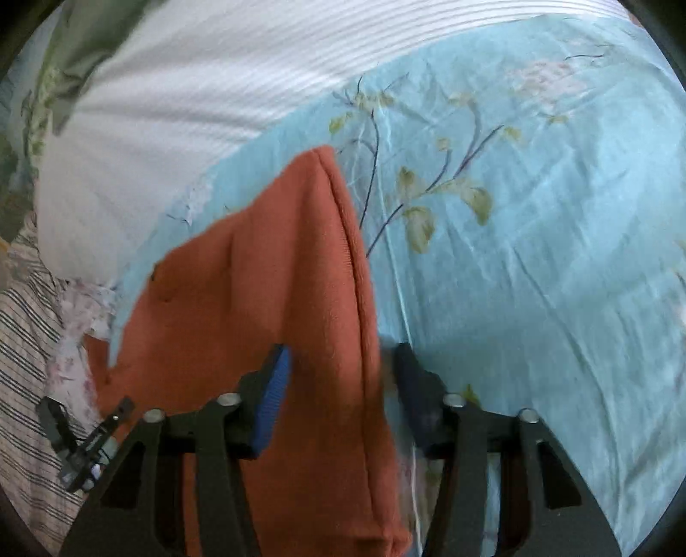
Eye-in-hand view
**Quick one: depth of point column 234, row 73? A rough figure will do. Tell me briefly.**
From where the picture was taken, point column 234, row 73 is about 0.21m away.

**So is point column 338, row 388 further from the camera than 0.06m, would you say? Reply YES or NO.**
YES

**Let me know the depth of point column 428, row 496. A rough figure will do. Tell me briefly.**
Looking through the camera, point column 428, row 496 is about 0.10m away.

**Measure the straight-line distance from point column 338, row 388 to point column 413, row 212. A rough figure will do. Tell me briefly.**
The straight-line distance between point column 338, row 388 and point column 413, row 212 is 0.11m.

**Give me the range from the camera to point column 138, row 273. A rough figure will do. Tell me briefly.**
Seen from the camera, point column 138, row 273 lies at a depth of 0.43m.

